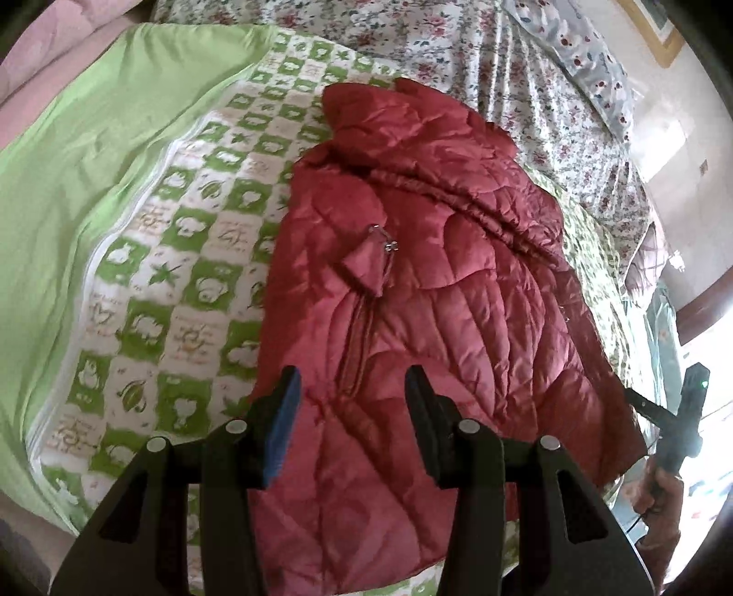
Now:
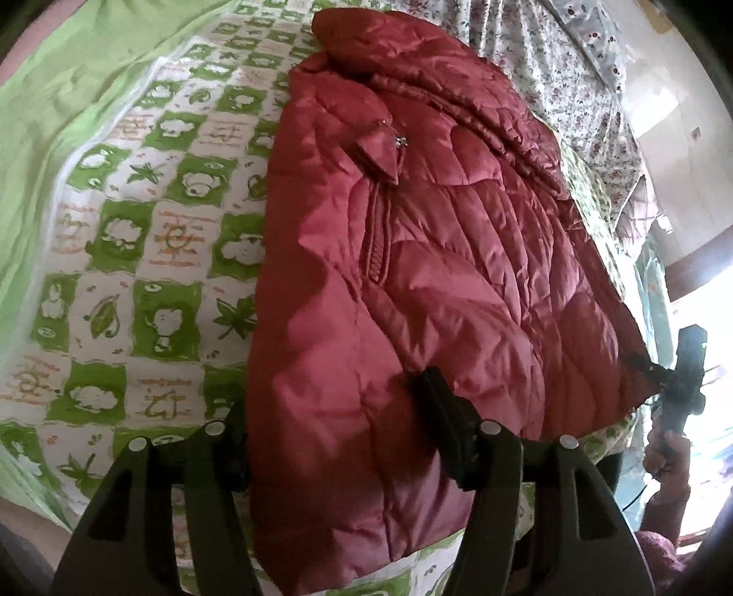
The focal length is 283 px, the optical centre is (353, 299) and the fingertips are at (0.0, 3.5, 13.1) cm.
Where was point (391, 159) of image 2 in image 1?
[376, 272]
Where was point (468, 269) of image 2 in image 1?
[440, 373]
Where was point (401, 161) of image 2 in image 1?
[387, 269]
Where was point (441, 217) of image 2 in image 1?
[420, 325]
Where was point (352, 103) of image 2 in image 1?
[347, 208]
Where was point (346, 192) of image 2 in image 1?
[327, 317]
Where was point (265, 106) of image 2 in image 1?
[269, 204]
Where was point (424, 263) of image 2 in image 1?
[395, 375]
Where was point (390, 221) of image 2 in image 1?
[369, 334]
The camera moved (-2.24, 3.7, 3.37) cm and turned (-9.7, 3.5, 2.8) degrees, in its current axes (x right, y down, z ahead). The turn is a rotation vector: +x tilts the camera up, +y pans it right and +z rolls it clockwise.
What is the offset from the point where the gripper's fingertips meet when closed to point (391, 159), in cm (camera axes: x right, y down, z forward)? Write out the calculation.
Match in image 1: (376, 272)
Lens distortion: too large to triangulate
Estimated depth ≈ 17.1 cm
Right of the camera ≈ 2.6 cm
Down from the camera ≈ -9.3 cm
Offset = (right, down, depth) - fingertips = (2.6, -9.3, 17.1) - (0.0, 3.5, 13.1) = (2.6, -12.8, 4.0) cm
If I closed now, would that point be between the fingertips? no
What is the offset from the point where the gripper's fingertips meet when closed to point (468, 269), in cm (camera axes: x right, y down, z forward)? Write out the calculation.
Match in image 1: (440, 373)
Lens distortion: too large to triangulate
Estimated depth ≈ 17.6 cm
Right of the camera ≈ 7.7 cm
Down from the camera ≈ -2.0 cm
Offset = (right, down, depth) - fingertips = (7.7, -2.0, 17.6) - (0.0, 3.5, 13.1) = (7.7, -5.5, 4.5) cm
If I closed now, would that point be between the fingertips? no
